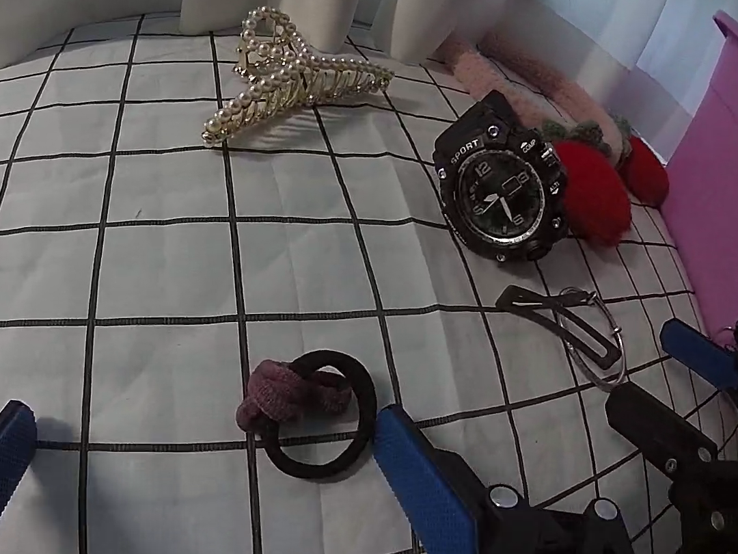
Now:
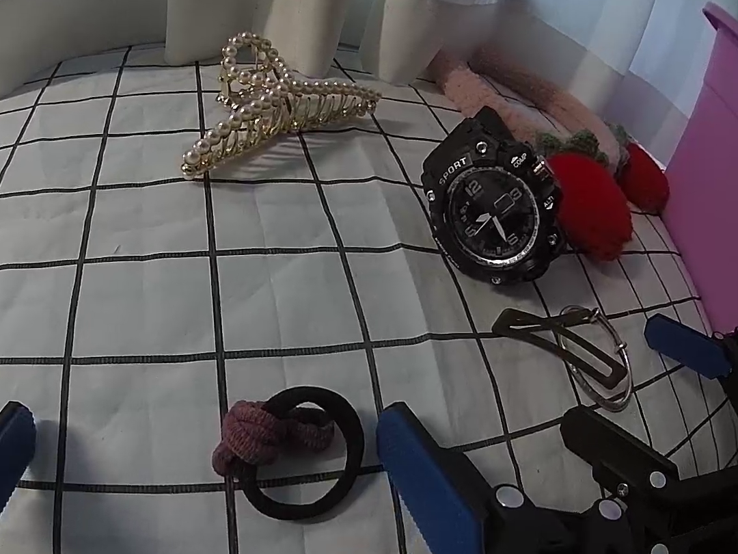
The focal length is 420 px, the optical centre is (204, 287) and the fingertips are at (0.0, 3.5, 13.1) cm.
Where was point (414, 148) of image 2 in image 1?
[424, 126]
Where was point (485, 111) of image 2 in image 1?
[493, 95]
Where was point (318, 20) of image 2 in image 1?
out of view
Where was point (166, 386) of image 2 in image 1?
[189, 347]
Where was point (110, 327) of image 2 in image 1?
[133, 289]
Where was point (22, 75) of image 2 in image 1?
[35, 41]
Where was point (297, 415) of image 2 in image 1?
[318, 378]
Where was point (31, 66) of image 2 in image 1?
[44, 32]
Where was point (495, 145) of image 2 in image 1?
[505, 130]
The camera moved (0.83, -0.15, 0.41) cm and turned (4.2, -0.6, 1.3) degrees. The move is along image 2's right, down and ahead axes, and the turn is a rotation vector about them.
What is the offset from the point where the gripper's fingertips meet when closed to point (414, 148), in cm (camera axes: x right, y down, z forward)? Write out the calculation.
Same point in image 1: (424, 126)
Lens distortion: too large to triangulate
Estimated depth ≈ 18.7 cm
Right of the camera ≈ 10.7 cm
Down from the camera ≈ -7.1 cm
From the fingertips = (right, down, depth) - fingertips = (10.7, -7.1, 18.7) - (0.0, 3.5, 13.1) = (10.7, -10.6, 5.6) cm
Between the fingers? no
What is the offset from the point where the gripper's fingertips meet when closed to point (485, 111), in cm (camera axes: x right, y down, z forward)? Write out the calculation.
Same point in image 1: (493, 95)
Lens distortion: too large to triangulate
Estimated depth ≈ 19.0 cm
Right of the camera ≈ 16.5 cm
Down from the camera ≈ -10.3 cm
From the fingertips = (right, down, depth) - fingertips = (16.5, -10.3, 19.0) - (0.0, 3.5, 13.1) = (16.5, -13.8, 5.9) cm
Between the fingers? no
